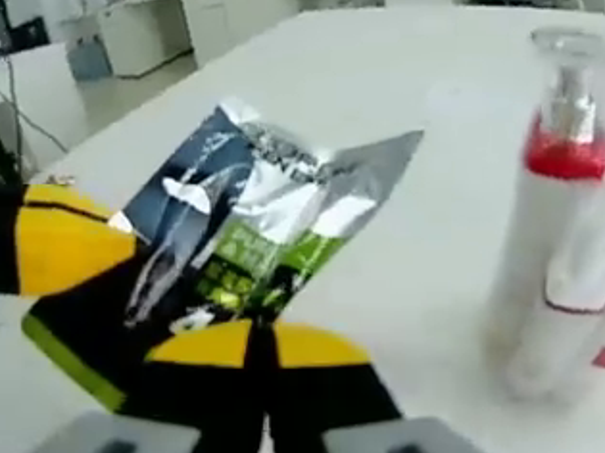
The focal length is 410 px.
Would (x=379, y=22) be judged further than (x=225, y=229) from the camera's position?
Yes

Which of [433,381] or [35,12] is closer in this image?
[433,381]

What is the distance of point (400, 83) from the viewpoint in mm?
512

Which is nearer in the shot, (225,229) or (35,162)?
(225,229)

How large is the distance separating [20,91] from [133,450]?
207.8 centimetres

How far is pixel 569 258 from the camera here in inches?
4.93

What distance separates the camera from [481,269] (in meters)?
0.255

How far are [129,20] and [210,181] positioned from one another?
12.136ft

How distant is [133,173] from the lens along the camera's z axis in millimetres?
432

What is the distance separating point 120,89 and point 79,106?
1.502 m

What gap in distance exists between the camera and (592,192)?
12.0 centimetres

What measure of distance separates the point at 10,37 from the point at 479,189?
532.1 centimetres

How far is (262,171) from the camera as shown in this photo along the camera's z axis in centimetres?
17.8

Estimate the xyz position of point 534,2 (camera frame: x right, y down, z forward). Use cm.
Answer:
(186.4, -158.1, 237.0)

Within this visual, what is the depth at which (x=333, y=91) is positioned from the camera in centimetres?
52.6

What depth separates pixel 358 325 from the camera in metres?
0.243

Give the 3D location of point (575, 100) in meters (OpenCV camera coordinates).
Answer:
(0.101, -0.039, 0.117)

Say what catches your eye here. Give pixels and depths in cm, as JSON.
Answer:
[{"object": "sachet", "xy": [266, 202], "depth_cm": 17.3}, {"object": "red collar", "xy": [565, 156], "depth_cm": 12.7}]
